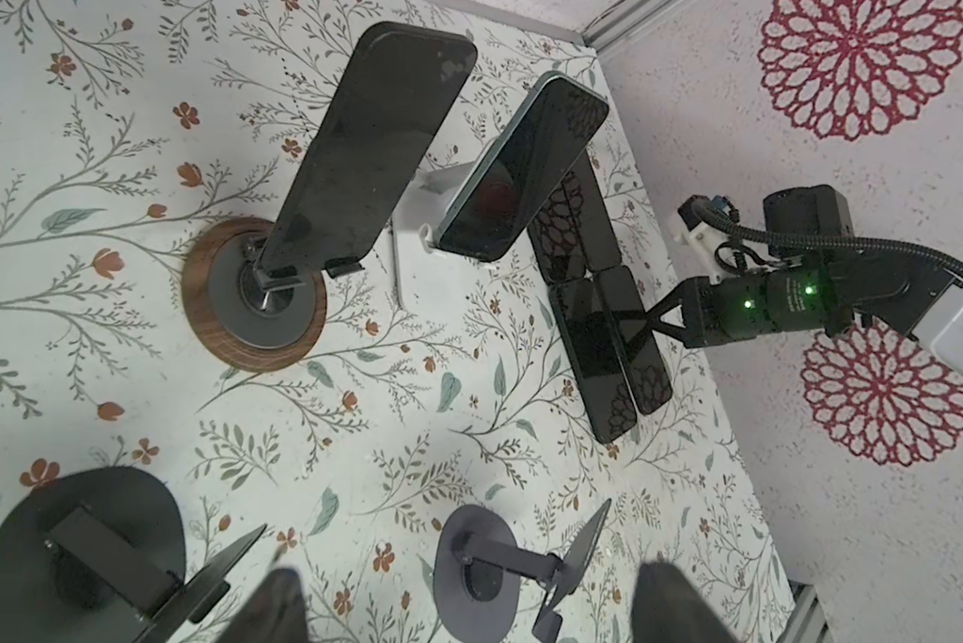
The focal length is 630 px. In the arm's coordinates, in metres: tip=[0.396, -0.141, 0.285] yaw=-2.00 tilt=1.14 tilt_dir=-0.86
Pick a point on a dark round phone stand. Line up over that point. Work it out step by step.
Dark round phone stand: pixel (84, 594)
Going straight down, the gripper lands at: (35, 616)
Offset right in the picture ≈ 0.017 m
Offset up in the picture ≈ 0.008 m
Picture right, in the arm's axes = (cos(yaw), sin(yaw)) = (cos(-2.00), sin(-2.00)) = (-0.416, -0.909)
Picture up, in the arm's axes = (-sin(yaw), cos(yaw)) = (0.909, -0.416)
Move = offset right × picture right + offset up × picture up = 0.017 × (-0.416, -0.909) + 0.008 × (0.909, -0.416) = (0.000, -0.019) m
Goal = tip + move = (0.396, -0.141) + (0.000, -0.019) = (0.396, -0.160) m
Length of the move = √(0.000² + (-0.019)²) = 0.019 m
Lined up before the move (within 0.02 m)? 0.019 < 0.02, so yes
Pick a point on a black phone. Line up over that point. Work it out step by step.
Black phone: pixel (410, 65)
Going straight down, the gripper lands at: (35, 616)
Offset right in the picture ≈ 0.051 m
Offset up in the picture ≈ 0.201 m
Picture right, in the arm's axes = (cos(yaw), sin(yaw)) = (cos(-2.00), sin(-2.00)) = (-0.416, -0.909)
Picture up, in the arm's axes = (-sin(yaw), cos(yaw)) = (0.909, -0.416)
Move = offset right × picture right + offset up × picture up = 0.051 × (-0.416, -0.909) + 0.201 × (0.909, -0.416) = (0.161, -0.130) m
Goal = tip + move = (0.396, -0.141) + (0.161, -0.130) = (0.557, -0.271) m
Length of the move = √(0.161² + (-0.130)²) = 0.207 m
Lined up before the move (within 0.02 m)? 0.207 ≥ 0.02, so no
